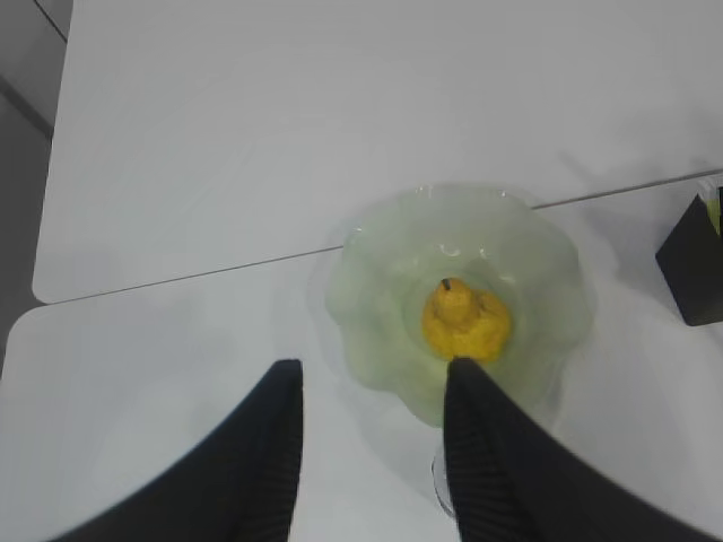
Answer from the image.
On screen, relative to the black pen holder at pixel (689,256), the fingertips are lower.
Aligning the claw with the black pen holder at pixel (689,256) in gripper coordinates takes 26 cm to the right and 9 cm down.
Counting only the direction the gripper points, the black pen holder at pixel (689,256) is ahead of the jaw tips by 32 cm.
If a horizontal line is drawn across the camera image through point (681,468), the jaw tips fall above it.
